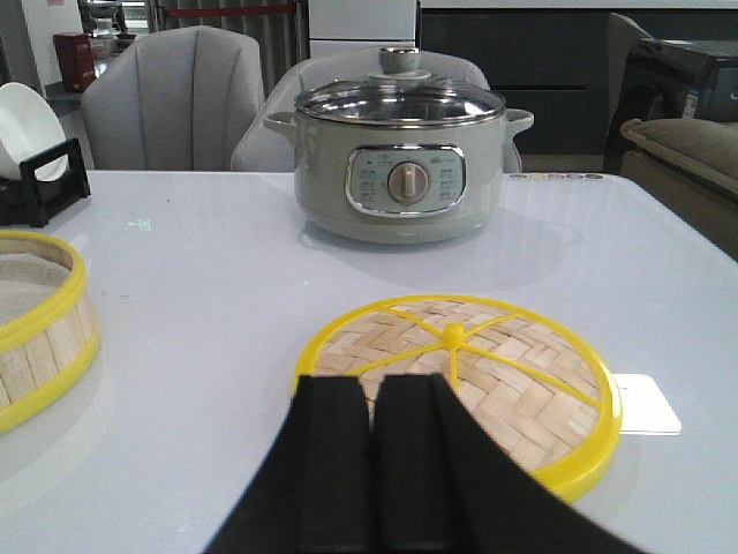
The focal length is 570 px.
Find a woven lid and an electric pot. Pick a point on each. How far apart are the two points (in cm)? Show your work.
Woven lid: pixel (536, 387), depth ≈ 35.8 cm
Electric pot: pixel (398, 147), depth ≈ 54.9 cm
Difference across the image ≈ 20.4 cm
Depth difference = 54.9 - 35.8 = 19.1 cm
Total distance = √(difference across the image² + depth difference²) = √(20.4² + 19.1²) = 27.9 cm
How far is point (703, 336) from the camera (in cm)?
46.8
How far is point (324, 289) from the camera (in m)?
0.540
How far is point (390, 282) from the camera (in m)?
0.551
